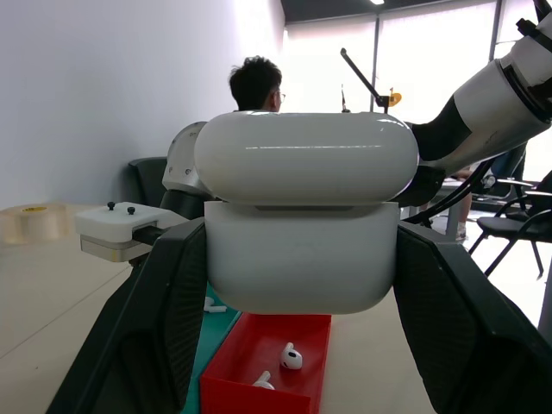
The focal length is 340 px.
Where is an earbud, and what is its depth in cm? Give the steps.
Position in the image: (290, 360)
Endpoints: (291, 343), (291, 369)
Apparent span = 369 - 343 = 26 px
Physical span ≈ 2.1 cm
Depth = focal length × physical span / apparent span = 340 × 2.1 / 26 = 27.5 cm
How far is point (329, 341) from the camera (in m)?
0.360
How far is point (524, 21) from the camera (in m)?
0.261
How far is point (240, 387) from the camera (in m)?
0.225
